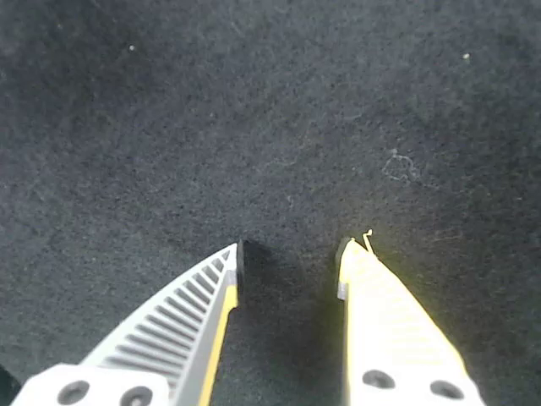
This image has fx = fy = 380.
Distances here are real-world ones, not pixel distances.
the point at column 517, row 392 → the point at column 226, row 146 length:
4.8 in
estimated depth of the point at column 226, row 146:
4.3 in
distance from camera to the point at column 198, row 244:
4.7 in
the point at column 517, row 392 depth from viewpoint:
4.9 in
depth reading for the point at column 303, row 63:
4.0 in
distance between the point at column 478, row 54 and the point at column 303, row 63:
1.7 in
